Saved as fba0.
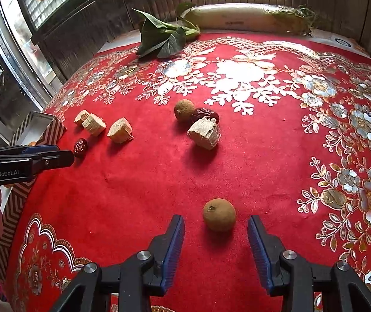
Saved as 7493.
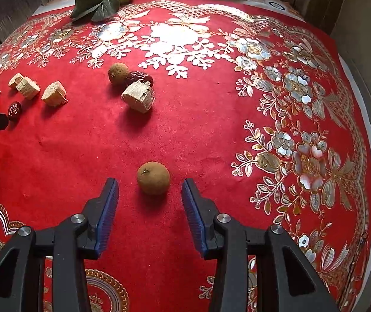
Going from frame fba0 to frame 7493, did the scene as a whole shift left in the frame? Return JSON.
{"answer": "yes"}
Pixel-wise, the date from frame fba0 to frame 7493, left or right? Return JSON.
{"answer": "left"}
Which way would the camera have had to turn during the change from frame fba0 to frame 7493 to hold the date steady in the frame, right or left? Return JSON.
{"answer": "left"}
